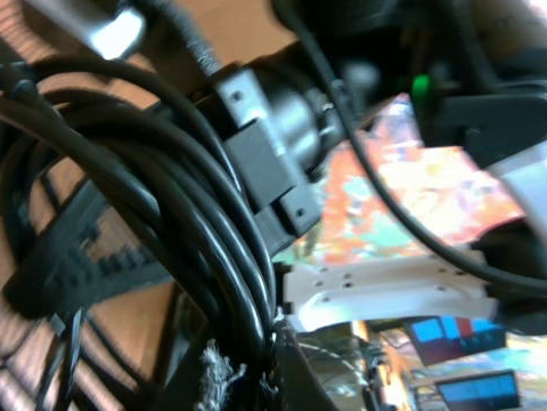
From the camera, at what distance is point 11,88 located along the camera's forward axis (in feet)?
0.27

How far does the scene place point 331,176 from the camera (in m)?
1.08

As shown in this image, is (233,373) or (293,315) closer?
(233,373)

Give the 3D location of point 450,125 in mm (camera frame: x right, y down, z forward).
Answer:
(85, -39, 182)

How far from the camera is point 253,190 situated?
0.13 m

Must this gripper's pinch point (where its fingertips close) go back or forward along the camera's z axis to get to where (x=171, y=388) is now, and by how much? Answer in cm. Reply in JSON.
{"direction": "back", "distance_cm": 3.6}

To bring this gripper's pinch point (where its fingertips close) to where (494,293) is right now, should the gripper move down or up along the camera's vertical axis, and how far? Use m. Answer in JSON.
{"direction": "down", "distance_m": 0.046}

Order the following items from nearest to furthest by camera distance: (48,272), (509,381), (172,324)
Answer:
1. (48,272)
2. (172,324)
3. (509,381)

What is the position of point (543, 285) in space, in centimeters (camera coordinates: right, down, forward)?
(20.5, 6.1, 29.1)

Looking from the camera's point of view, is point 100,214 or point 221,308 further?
point 100,214

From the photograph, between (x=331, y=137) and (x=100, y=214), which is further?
(x=331, y=137)

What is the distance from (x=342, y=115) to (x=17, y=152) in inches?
5.11

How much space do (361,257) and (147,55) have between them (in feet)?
4.09

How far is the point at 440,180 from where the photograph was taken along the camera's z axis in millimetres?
1048

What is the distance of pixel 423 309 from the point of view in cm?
36.7

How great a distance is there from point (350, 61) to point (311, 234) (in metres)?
1.09

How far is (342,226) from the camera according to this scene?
1.22 meters

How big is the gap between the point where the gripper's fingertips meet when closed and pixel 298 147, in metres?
0.09

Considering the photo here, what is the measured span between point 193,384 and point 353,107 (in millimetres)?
152

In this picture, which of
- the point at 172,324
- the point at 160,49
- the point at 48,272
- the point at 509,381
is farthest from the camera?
the point at 509,381

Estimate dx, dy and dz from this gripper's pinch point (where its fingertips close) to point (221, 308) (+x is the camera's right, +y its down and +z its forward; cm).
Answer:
(-0.6, -1.0, -1.0)

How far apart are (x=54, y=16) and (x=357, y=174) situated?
3.237 feet

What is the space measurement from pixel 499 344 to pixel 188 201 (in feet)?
5.98

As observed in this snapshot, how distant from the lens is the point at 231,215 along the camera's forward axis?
88 millimetres

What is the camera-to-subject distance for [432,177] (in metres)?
1.04

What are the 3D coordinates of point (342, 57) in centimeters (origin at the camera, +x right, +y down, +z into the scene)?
(3.2, -7.0, 17.8)

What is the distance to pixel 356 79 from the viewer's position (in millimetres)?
180
